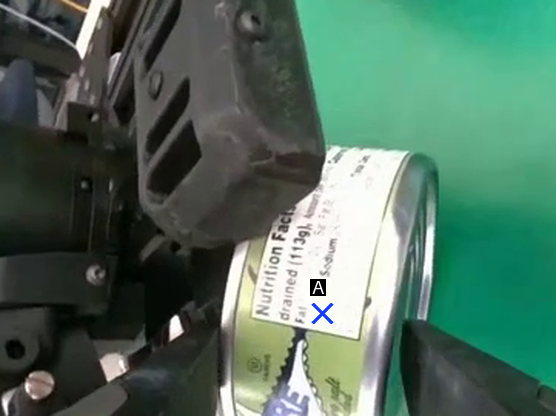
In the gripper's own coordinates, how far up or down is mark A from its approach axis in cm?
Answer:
I'd say 1 centimetre up.
